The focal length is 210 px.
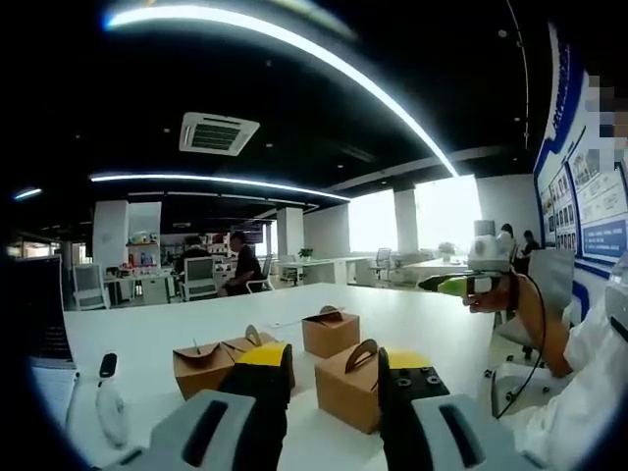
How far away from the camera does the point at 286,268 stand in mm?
4599

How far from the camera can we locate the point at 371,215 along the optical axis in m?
5.27

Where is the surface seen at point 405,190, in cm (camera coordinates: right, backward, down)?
(186.6, -465.7, -151.9)

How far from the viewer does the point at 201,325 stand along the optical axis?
57.9 cm

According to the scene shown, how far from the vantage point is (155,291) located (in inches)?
82.94

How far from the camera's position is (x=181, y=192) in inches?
150.50

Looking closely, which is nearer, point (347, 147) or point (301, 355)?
point (301, 355)

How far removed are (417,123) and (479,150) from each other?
6.160 feet

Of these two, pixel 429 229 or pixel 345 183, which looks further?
pixel 345 183

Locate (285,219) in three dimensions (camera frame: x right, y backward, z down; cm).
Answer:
(-124.9, -569.8, -95.2)

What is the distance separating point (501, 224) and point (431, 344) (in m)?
4.33

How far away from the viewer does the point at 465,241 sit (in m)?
3.74

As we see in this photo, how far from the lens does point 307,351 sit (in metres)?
0.45

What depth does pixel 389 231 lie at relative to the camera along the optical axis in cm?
496.5

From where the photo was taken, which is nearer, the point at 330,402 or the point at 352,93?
the point at 330,402

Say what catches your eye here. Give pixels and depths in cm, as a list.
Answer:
- white table [433,319]: 59.0 cm

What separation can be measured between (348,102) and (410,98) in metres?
0.77

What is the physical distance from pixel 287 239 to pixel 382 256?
2613 mm
